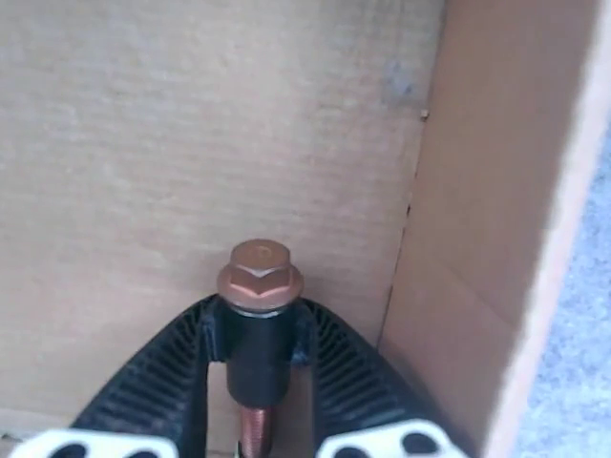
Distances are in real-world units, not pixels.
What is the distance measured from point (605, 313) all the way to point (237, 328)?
110mm

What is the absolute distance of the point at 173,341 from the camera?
102 mm

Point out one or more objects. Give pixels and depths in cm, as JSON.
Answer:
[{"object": "bolt", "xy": [259, 276], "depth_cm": 10.3}]

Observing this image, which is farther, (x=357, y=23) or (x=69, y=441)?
(x=357, y=23)

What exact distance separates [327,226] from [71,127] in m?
0.09

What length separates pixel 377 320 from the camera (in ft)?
0.46

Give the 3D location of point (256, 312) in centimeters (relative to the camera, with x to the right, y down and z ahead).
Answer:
(-1.0, 2.2, 10.5)

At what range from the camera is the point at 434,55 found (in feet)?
0.40

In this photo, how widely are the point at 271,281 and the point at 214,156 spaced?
1.97 inches

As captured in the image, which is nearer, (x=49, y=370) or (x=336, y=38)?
(x=336, y=38)

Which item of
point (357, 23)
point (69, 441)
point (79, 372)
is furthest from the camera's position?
point (79, 372)

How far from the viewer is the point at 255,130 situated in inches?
5.19

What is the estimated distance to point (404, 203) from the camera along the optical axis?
0.13 meters

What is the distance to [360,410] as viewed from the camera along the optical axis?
8.4 centimetres

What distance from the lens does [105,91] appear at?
0.13m

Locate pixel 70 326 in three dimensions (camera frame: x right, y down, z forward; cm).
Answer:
(-7.8, 3.6, 14.9)

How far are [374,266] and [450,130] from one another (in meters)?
0.05

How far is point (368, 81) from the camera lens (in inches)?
4.98
